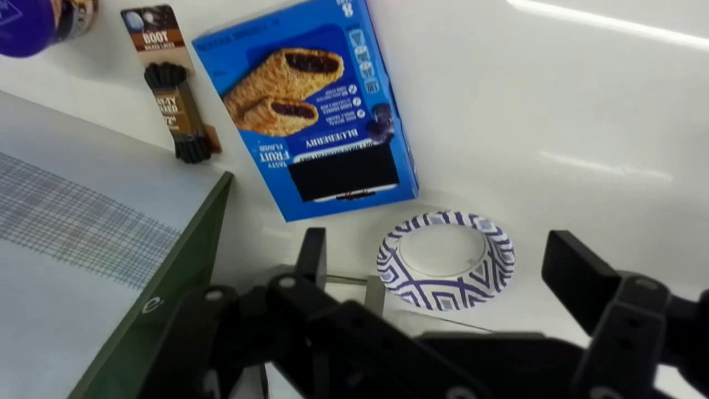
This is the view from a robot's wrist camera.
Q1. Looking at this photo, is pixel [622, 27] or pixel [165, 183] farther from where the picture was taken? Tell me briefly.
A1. It's pixel [165, 183].

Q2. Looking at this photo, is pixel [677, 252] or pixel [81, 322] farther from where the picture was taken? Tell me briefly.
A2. It's pixel [677, 252].

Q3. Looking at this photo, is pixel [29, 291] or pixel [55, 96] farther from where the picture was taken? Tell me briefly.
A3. It's pixel [55, 96].

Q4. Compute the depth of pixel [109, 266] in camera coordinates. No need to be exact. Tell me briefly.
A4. About 338 millimeters from the camera.

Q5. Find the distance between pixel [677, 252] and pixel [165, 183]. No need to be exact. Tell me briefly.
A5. Around 554 millimeters.

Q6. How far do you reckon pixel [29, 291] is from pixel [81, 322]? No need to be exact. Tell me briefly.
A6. Just about 45 millimeters.

